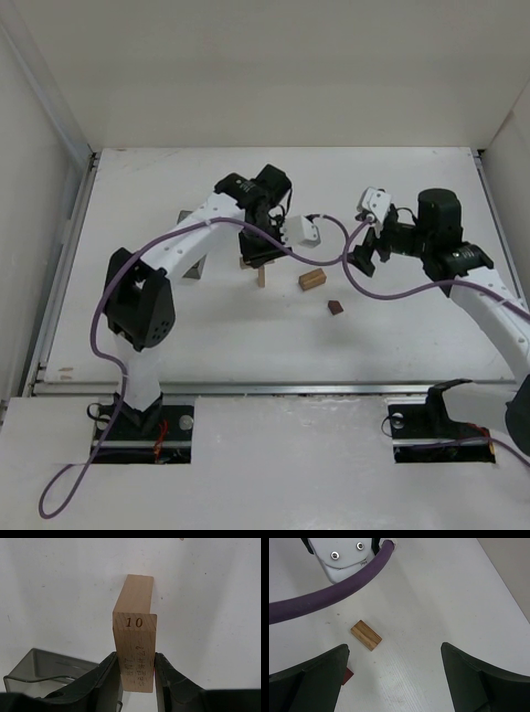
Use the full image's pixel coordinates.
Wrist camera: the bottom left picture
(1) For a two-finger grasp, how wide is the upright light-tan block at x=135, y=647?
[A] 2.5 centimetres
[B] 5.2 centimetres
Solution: A
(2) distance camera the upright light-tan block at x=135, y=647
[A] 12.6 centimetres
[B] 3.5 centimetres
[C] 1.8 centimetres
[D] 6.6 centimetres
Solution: A
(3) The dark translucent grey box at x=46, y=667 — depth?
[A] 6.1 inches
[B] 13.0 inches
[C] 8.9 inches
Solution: B
